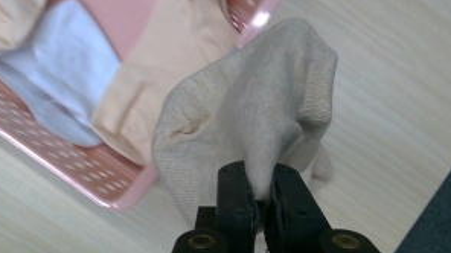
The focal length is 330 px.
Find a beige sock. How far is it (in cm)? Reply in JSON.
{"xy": [256, 108], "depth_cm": 11.1}
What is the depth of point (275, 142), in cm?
10.6
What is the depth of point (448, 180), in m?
1.047
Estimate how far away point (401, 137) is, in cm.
32.0
